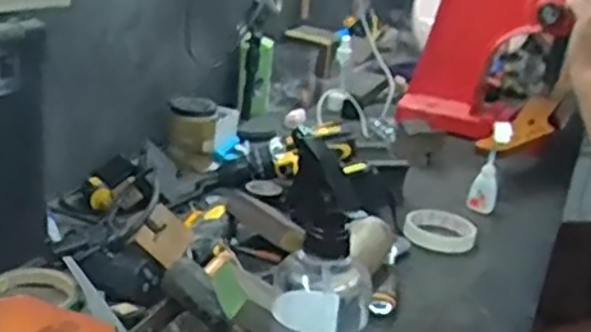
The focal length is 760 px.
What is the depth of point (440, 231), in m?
0.933
